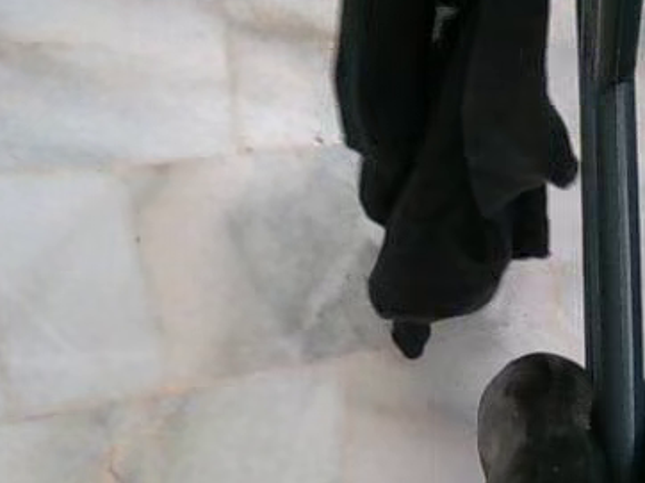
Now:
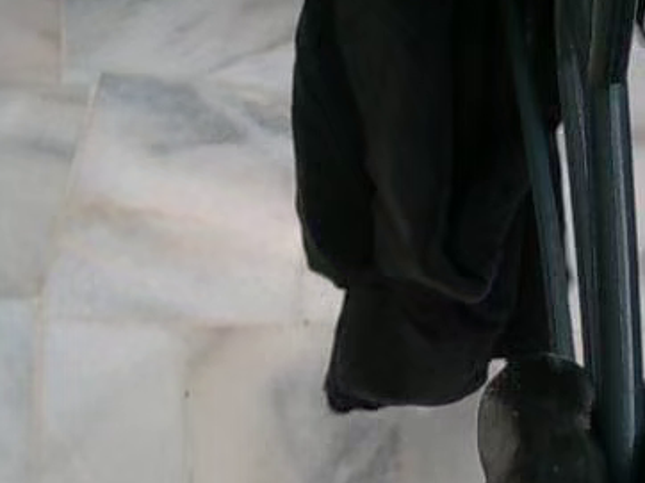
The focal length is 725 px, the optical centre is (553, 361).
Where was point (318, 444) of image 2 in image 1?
[284, 276]
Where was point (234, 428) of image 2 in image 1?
[194, 268]
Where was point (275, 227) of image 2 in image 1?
[195, 46]
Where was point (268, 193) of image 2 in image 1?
[180, 9]
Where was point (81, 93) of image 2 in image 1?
out of view
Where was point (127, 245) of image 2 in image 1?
[35, 84]
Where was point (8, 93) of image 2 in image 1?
out of view
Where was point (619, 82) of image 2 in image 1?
on the gripper
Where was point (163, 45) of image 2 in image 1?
out of view
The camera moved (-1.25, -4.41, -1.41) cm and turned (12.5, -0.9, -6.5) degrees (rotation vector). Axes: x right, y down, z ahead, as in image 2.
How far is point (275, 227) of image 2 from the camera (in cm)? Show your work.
Same point in image 1: (195, 46)
Lens distortion: small
Corrected for the turn = (195, 46) rotated by (-12.5, 0.9, 6.5) degrees = (260, 188)
Shift in y = 188 - 227 = -39 px
Pixels from centre = 188 - 361 = -173 px
Depth = (focal length * move down - pixels from centre * move ahead) / shift = (725 * (-4.41) - (-173) * (-1.41)) / (-39) = (-3197.25 - 243.93) / (-39) = -3441.18 / (-39) = 88.2 cm
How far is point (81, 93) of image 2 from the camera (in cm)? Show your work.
Same point in image 1: out of view, so can't triangulate
Estimated depth ~ 88.8 cm
